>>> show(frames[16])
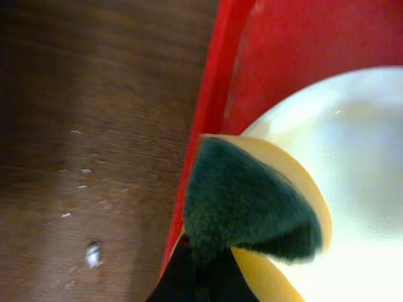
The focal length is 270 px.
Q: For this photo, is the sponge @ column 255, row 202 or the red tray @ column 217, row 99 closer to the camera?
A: the sponge
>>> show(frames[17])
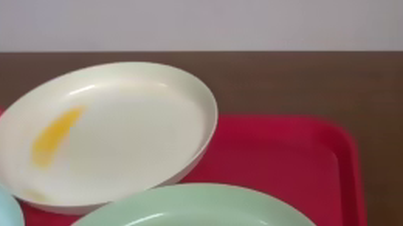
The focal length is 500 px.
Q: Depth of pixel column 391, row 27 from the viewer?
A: around 580 millimetres
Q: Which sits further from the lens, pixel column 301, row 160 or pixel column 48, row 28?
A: pixel column 48, row 28
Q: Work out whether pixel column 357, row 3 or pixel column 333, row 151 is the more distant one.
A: pixel column 357, row 3
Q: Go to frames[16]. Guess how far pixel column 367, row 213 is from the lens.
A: around 132 millimetres
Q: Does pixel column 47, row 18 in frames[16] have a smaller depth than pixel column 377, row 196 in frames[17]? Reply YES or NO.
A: YES
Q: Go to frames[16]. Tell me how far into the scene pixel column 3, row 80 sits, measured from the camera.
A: around 119 millimetres
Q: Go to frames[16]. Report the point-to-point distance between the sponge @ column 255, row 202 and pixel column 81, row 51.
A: around 100 millimetres
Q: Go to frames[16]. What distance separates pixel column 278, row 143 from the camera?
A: around 128 millimetres
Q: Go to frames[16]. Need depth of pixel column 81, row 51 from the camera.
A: around 122 millimetres
